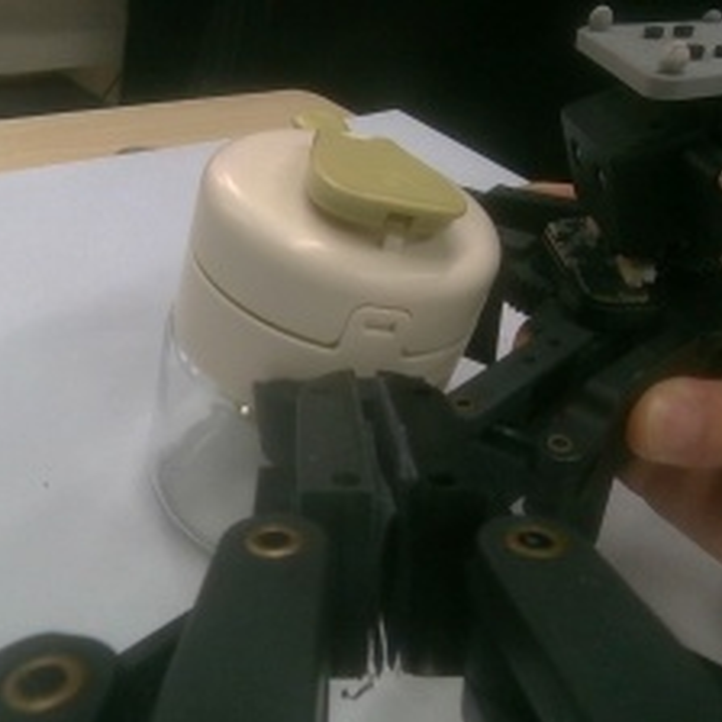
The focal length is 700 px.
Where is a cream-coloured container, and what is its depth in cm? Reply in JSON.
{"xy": [340, 246], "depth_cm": 15.2}
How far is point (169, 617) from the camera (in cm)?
20.4
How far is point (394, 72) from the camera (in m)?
0.862
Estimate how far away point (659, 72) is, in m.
0.140
